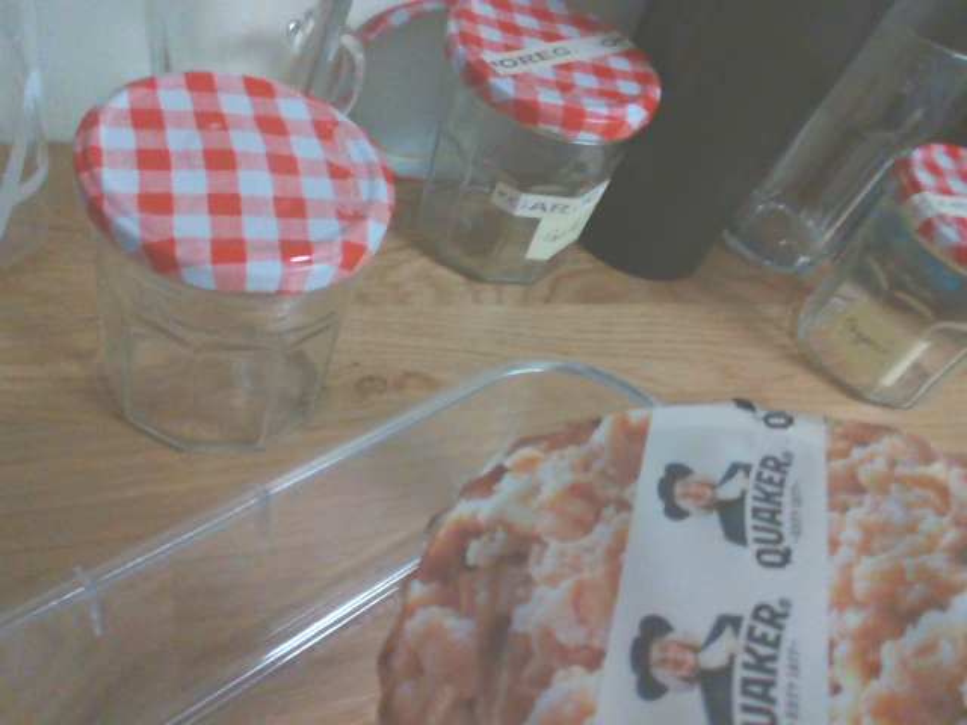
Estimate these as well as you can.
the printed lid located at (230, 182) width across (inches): 3
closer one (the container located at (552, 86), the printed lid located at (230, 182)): printed lid
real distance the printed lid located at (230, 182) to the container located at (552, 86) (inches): 5
